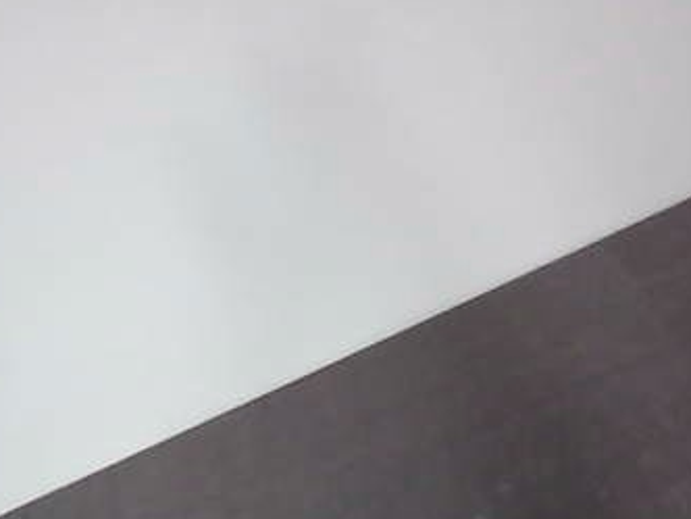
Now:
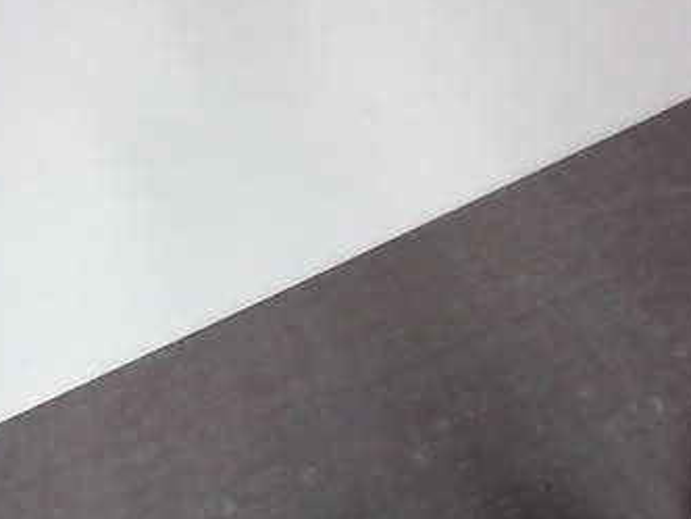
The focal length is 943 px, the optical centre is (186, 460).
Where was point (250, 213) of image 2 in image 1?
[315, 283]
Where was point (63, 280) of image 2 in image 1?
[135, 347]
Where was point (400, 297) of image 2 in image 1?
[463, 362]
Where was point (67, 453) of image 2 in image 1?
[136, 512]
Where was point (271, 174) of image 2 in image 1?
[335, 245]
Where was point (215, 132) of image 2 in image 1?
[280, 207]
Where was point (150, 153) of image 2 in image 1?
[219, 227]
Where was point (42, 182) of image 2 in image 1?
[116, 256]
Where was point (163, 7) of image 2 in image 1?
[231, 94]
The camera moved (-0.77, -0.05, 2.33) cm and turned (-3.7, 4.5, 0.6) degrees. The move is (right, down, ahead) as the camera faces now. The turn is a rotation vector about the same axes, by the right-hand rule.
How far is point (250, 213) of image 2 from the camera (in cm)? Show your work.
Match in image 1: (315, 283)
Lens distortion: small
With the camera's turn undone = (315, 283) rotated by (3.7, -4.5, -0.6) degrees = (239, 220)
Shift in x = 239 - 250 = -11 px
Pixels from centre = 239 - 186 = 53 px
Depth = (focal length * move right - pixels from centre * move ahead) / shift = (943 * (-0.77) - 53 * 2.33) / (-11) = (-726.11 - 123.49) / (-11) = -849.6 / (-11) = 77.2 cm
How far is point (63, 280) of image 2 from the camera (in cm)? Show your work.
Match in image 1: (135, 347)
Lens distortion: small
With the camera's turn undone = (135, 347) rotated by (3.7, -4.5, -0.6) degrees = (58, 284)
Shift in x = 58 - 63 = -5 px, too small to triangulate
Depth by eye ~ 78.3 cm
